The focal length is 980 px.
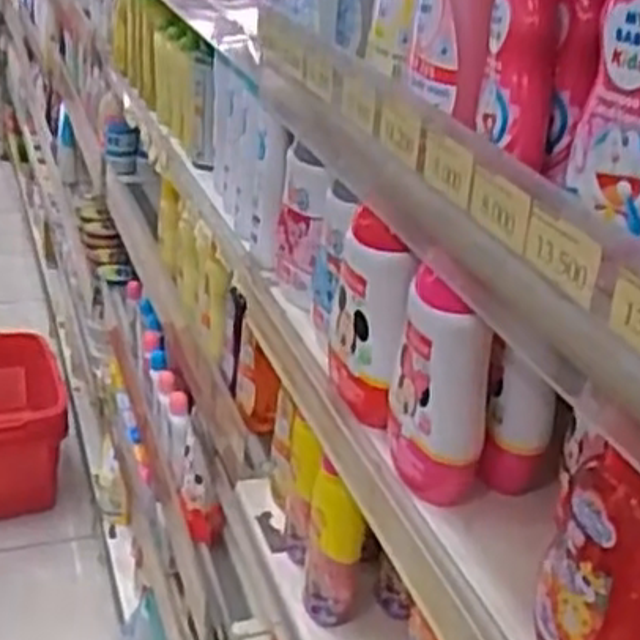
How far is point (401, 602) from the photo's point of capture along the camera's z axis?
804mm

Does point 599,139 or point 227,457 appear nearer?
point 599,139

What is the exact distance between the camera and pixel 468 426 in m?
0.621

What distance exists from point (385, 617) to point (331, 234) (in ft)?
1.087

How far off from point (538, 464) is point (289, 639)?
0.964 feet

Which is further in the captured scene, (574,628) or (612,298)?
(574,628)

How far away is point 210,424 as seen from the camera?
1.138 metres

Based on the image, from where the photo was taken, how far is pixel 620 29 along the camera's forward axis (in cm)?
37.2

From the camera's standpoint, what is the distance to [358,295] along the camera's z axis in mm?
656

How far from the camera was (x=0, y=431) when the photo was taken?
208.2 cm

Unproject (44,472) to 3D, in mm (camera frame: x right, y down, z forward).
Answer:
(-573, 317, 2078)

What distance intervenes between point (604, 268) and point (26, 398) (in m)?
2.078

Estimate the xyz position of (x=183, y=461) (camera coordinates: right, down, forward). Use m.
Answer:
(-0.166, 0.173, 1.210)

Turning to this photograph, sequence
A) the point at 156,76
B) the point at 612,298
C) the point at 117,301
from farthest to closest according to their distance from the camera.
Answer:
1. the point at 117,301
2. the point at 156,76
3. the point at 612,298

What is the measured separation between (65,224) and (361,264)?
77.49 inches

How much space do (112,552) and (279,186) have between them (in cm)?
123.5

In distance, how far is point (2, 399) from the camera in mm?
2284

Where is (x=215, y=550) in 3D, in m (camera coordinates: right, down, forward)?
(-0.127, 0.281, 1.200)

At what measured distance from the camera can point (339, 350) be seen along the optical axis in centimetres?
68.6

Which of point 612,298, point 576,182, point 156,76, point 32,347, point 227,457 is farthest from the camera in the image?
point 32,347

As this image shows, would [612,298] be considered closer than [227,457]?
Yes

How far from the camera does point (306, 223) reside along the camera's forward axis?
2.673 feet

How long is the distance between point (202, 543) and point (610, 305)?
89.8cm
